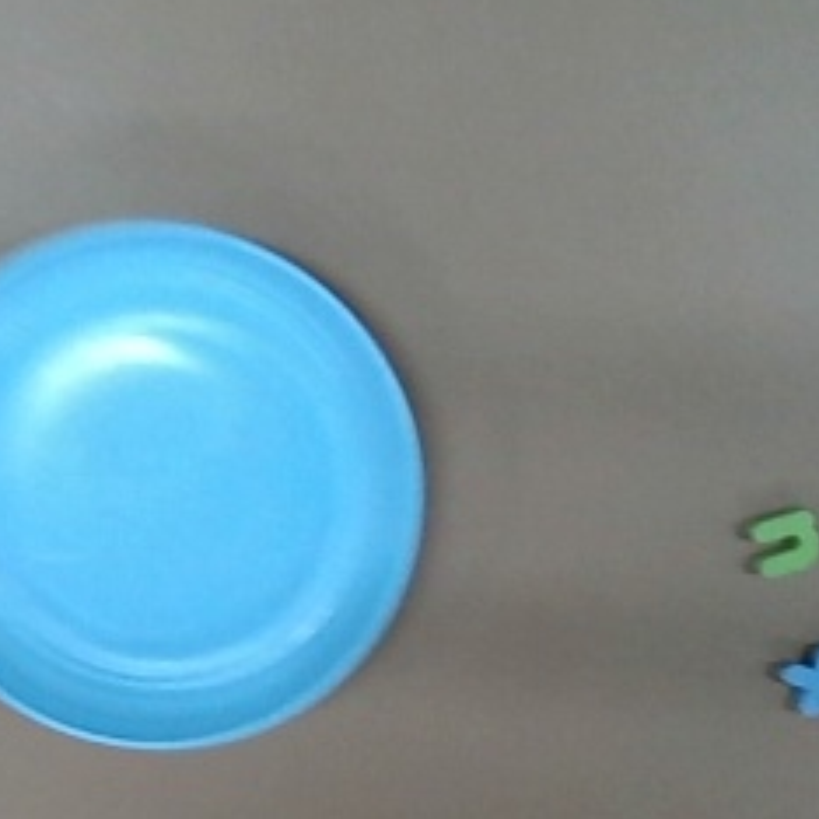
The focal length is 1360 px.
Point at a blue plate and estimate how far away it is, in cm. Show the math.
Position in the image: (155, 453)
Edge pixels: (152, 222), (152, 747)
Size in the image = 747 - 222 = 525 px
True size ≈ 20.0 cm
Depth = focal length · true size / size in the image = 1360 · 20.0 / 525 = 51.8 cm
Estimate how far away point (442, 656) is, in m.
0.549
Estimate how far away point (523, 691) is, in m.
0.552
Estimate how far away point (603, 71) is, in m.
0.493
